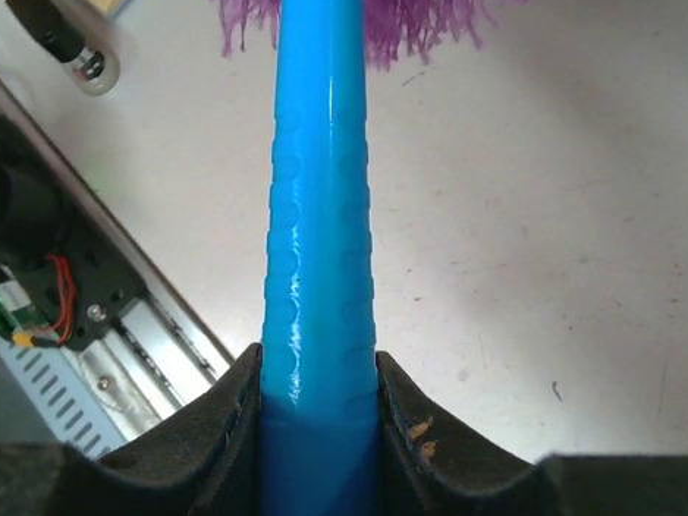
> Which has the larger distance to the camera, the surface at (251, 417) or the surface at (113, 408)?
I think the surface at (113, 408).
> What's the length of the vector from the surface at (641, 200) to the surface at (251, 417)? Round it.
Straight line: 13 inches.
> What is the distance between the camera and the surface at (641, 200)? Round it.
That's 14 inches.
> Can you estimate how far the surface at (203, 427) is from the surface at (520, 393)? Round it.
Looks like 11 inches.
> Which is more close to camera, the surface at (229, 120) or the surface at (203, 427)?
The nearer one is the surface at (203, 427).
> camera to the surface at (493, 226) distance pls
Round it.
Roughly 15 inches from the viewpoint.
> Estimate depth: the surface at (520, 393). Round it.
Close to 14 inches.
> Using depth, how far is the surface at (493, 226) from the surface at (113, 408)? Round it.
I get 11 inches.
